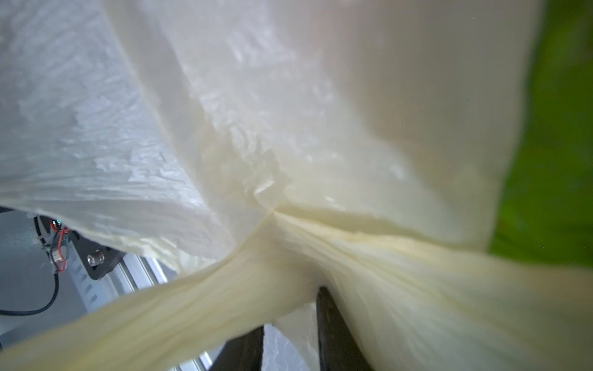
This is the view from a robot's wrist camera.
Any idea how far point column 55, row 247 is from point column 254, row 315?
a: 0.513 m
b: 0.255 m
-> b: 0.255 m
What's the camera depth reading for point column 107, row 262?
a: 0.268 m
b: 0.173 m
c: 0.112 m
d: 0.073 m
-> b: 0.173 m
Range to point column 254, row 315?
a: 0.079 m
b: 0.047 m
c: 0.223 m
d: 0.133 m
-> a: 0.079 m
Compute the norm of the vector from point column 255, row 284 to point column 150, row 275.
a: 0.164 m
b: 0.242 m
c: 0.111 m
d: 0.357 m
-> c: 0.111 m
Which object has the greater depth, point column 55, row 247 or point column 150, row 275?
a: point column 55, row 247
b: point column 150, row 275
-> a: point column 55, row 247
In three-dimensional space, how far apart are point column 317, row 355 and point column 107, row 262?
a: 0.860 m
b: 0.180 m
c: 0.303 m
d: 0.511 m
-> b: 0.180 m
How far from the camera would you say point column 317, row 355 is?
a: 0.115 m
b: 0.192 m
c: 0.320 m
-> a: 0.115 m
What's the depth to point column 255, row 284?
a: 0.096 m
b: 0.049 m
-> a: 0.096 m
